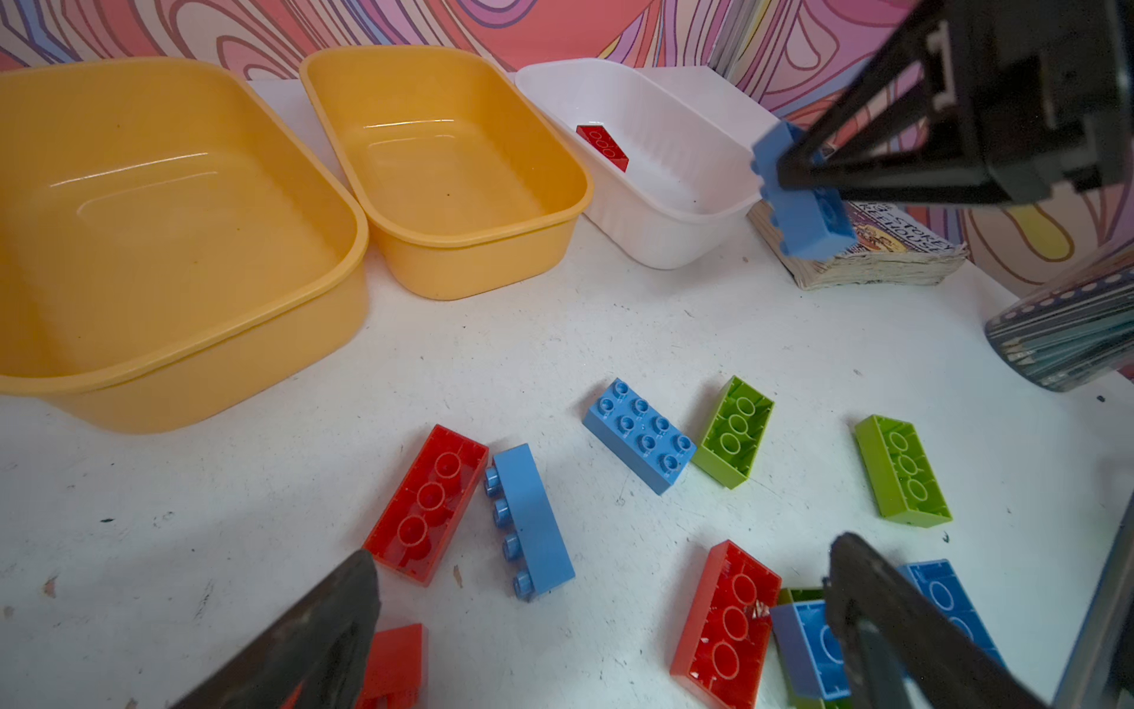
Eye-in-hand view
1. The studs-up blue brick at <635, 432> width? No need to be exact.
3 centimeters
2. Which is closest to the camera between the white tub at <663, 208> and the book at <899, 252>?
The white tub
